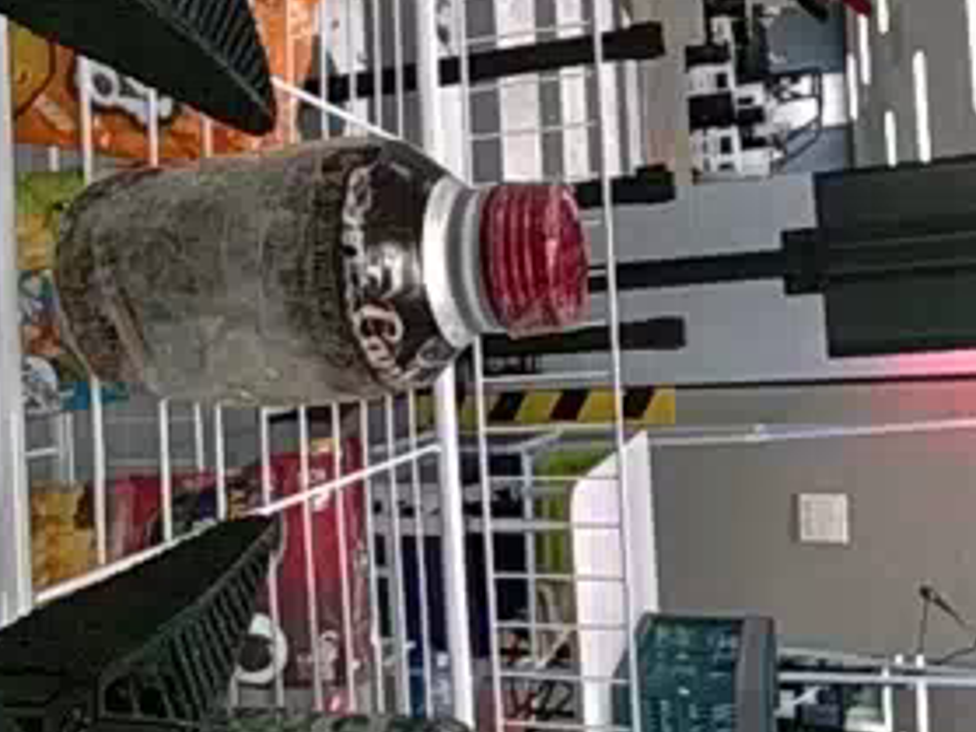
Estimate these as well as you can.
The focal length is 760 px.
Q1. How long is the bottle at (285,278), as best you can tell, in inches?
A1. 5.0in

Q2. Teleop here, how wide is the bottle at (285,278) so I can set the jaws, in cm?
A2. 6.1cm

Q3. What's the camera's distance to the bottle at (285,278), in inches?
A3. 6.5in

